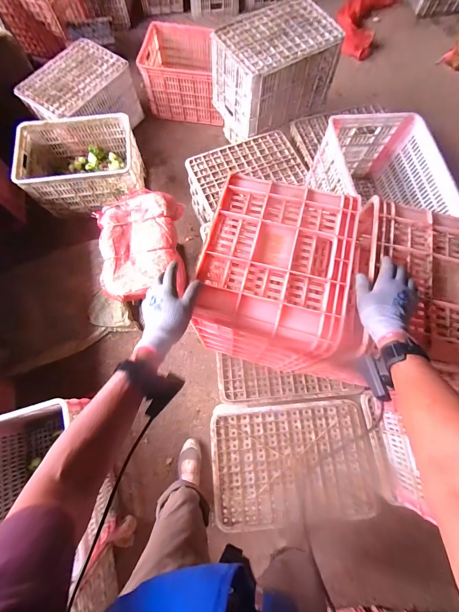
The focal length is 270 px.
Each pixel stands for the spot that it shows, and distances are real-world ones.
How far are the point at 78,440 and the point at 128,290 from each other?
2.448 feet

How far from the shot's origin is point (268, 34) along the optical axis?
112.3 centimetres

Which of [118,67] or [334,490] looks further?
[118,67]

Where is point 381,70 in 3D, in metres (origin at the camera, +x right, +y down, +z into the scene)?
(1.071, -1.661, 1.877)

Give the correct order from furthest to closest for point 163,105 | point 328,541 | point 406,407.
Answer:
point 163,105 → point 328,541 → point 406,407

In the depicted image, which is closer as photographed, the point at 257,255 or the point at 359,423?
the point at 257,255

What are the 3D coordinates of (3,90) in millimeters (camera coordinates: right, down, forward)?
(-1111, -1060, 1308)

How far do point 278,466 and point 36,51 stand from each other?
2.65m

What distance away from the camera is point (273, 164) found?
1218 mm

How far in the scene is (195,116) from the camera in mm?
1614

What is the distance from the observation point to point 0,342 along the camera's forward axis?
1.16 m

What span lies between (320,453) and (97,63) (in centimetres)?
203.1

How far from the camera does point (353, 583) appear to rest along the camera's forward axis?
1.02 metres

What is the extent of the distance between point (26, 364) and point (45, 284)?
37.4 centimetres

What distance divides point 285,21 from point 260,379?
1509 mm

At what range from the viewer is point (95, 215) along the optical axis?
110.3cm

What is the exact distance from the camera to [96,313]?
126.5cm

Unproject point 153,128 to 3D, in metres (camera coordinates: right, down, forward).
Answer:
(-0.500, -1.167, 1.751)

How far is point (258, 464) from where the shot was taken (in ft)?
2.85

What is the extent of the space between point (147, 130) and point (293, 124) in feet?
3.28

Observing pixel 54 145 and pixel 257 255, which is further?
pixel 54 145

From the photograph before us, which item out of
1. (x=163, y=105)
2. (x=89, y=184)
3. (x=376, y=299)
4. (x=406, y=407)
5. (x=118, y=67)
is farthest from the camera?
(x=163, y=105)

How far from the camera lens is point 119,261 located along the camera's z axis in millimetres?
1034
